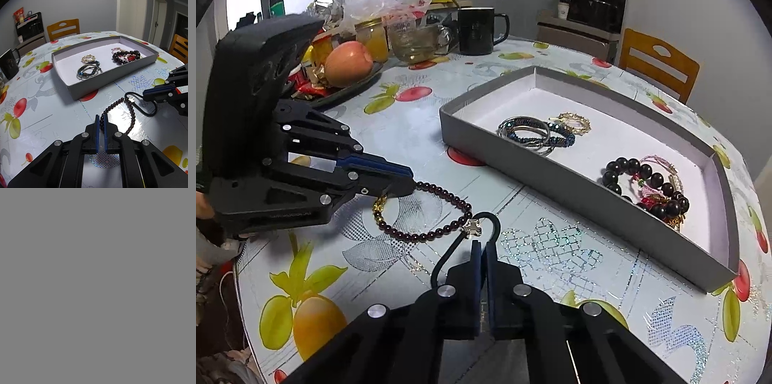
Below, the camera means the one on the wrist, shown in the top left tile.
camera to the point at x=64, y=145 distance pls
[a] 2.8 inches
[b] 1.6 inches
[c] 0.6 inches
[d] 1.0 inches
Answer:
a
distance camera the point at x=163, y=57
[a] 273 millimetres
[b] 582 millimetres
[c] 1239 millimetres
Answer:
a
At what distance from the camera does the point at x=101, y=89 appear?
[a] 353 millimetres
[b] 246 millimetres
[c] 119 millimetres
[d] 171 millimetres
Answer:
d
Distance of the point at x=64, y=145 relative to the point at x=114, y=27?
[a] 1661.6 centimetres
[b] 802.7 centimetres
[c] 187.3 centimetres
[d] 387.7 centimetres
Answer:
c
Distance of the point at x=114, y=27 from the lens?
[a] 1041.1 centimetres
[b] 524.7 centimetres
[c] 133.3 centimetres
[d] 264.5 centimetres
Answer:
c
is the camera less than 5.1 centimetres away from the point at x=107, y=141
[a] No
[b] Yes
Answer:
a
